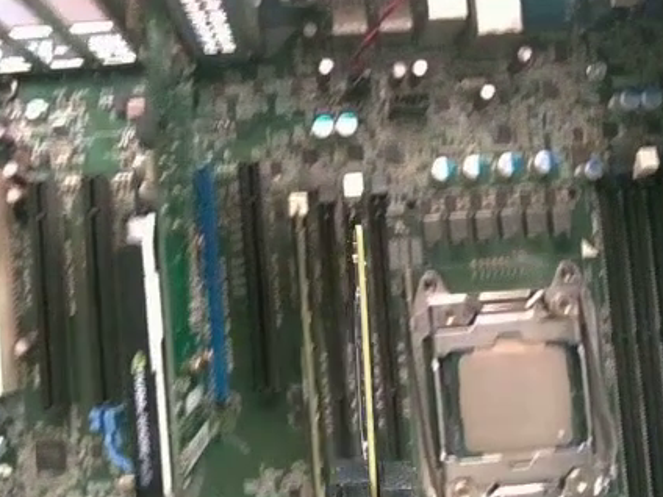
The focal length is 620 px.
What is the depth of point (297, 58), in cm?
25.2
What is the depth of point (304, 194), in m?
0.229
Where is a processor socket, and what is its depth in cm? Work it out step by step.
Position in the image: (515, 421)
Edges: (418, 401), (602, 387)
Apparent size = √((602 − 418)² + (401 − 387)²) = 185 px
True size ≈ 7.4 cm
Depth = focal length × true size / apparent size = 620 × 7.4 / 185 = 24.8 cm
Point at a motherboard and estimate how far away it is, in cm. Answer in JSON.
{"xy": [387, 285], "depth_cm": 24.7}
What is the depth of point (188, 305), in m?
0.200
